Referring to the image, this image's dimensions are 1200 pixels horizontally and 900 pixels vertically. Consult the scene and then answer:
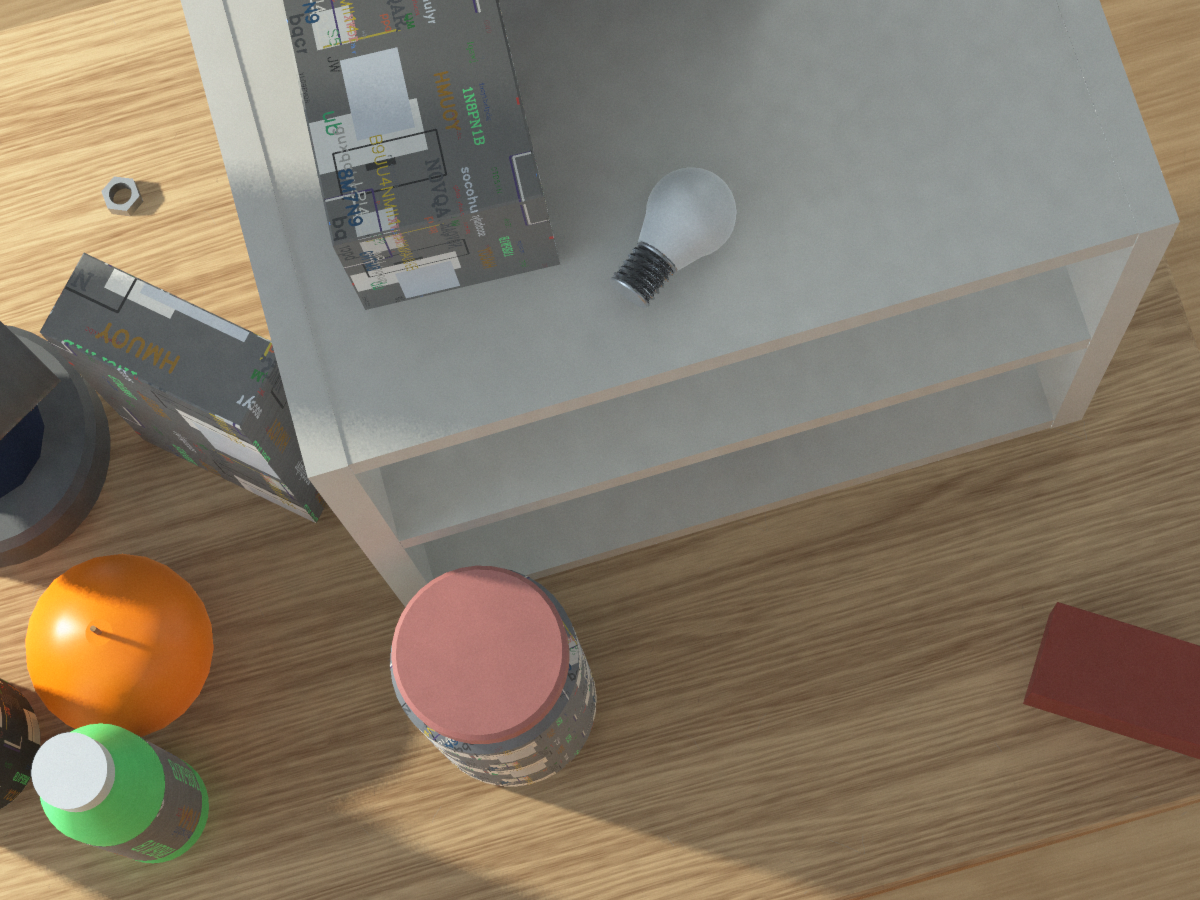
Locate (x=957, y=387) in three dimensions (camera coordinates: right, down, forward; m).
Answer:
(0.161, -0.028, 1.166)

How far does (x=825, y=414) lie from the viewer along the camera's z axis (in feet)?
3.378

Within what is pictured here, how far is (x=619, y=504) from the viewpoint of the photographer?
45.76 inches

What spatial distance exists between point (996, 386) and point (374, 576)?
11.58 inches

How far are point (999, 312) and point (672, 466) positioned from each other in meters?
0.145

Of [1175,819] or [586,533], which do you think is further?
[1175,819]

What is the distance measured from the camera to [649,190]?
0.916 meters

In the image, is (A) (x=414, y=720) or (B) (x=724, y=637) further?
(B) (x=724, y=637)

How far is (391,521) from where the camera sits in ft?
3.337

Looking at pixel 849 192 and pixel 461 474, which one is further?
pixel 461 474

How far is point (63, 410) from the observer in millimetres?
1167

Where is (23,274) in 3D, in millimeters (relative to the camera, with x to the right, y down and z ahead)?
(-272, -83, 1220)

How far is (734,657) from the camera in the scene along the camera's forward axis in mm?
1158

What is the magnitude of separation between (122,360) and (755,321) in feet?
0.880

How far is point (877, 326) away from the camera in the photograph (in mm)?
1037

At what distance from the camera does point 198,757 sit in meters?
1.161

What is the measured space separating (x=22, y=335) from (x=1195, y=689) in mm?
545
